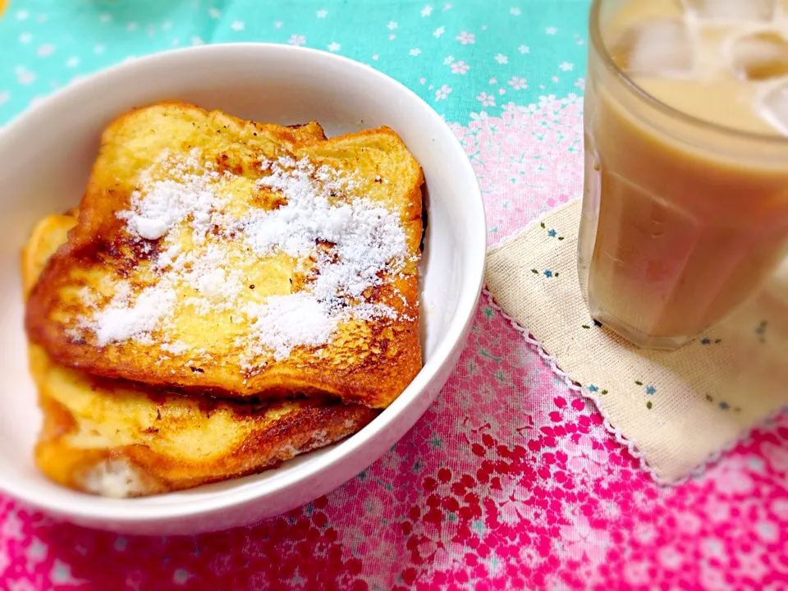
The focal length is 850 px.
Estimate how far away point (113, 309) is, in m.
0.264
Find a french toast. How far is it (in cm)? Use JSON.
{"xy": [239, 260], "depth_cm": 27.2}
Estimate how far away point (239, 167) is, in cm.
28.9
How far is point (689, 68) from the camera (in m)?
0.222
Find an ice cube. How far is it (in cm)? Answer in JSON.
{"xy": [655, 48], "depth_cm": 22.7}
